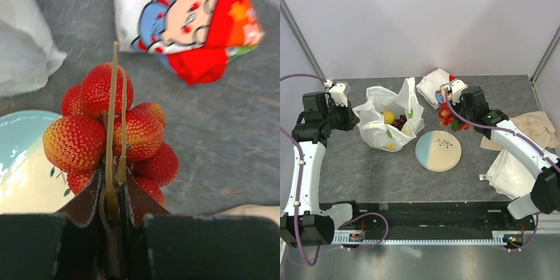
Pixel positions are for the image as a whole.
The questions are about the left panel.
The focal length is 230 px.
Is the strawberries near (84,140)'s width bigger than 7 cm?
no
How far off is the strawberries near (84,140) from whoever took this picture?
13.1 cm
